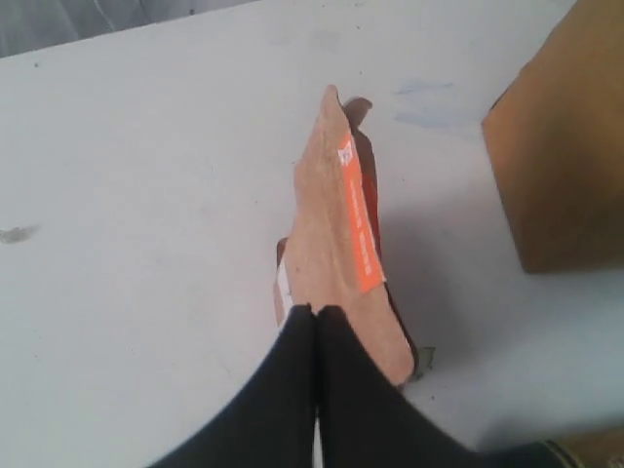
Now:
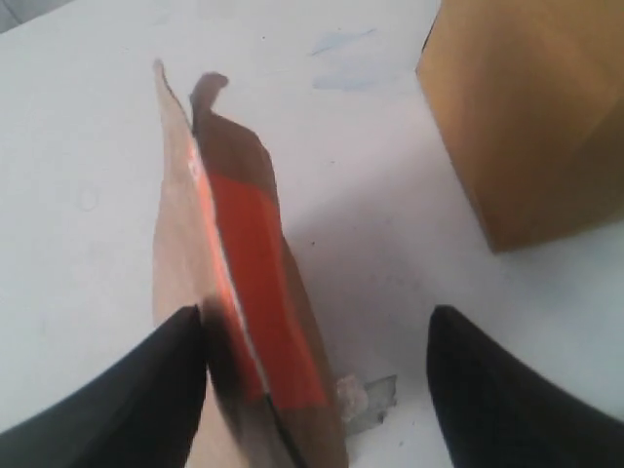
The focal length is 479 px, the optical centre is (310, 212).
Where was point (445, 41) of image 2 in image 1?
[514, 104]
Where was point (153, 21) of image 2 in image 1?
[273, 43]
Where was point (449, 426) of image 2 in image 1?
on the gripper
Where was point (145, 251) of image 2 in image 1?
[248, 218]
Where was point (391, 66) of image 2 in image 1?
[461, 116]
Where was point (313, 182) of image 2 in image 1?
[387, 192]
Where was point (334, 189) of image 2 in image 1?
[404, 201]
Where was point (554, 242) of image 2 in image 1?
[572, 275]
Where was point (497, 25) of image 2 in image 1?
[563, 101]
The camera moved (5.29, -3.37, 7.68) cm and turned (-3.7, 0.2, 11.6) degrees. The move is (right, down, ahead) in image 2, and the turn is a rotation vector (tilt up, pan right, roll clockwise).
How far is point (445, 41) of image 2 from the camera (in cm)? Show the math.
Same point in image 1: (514, 104)
Lens distortion: small
Without the rotation = (514, 104) rotated by (3.7, -0.2, -11.6) degrees = (487, 32)
Shift in x = 487 - 445 = 42 px
Pixels from centre = 487 - 310 = 177 px
Depth = (focal length * move right - pixels from centre * move ahead) / shift = (479 * 5.29 - 177 * 7.68) / 42 = (2533.91 - 1359.36) / 42 = 1174.55 / 42 = 28.0 cm
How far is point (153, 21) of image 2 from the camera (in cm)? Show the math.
Same point in image 1: (273, 43)
Lens distortion: small
Without the rotation = (273, 43) rotated by (3.7, -0.2, -11.6) degrees = (233, 19)
Shift in x = 233 - 153 = 80 px
Pixels from centre = 233 - 310 = -77 px
Depth = (focal length * move right - pixels from centre * move ahead) / shift = (479 * 5.29 - (-77) * 7.68) / 80 = (2533.91 - (-591.36)) / 80 = 3125.27 / 80 = 39.1 cm
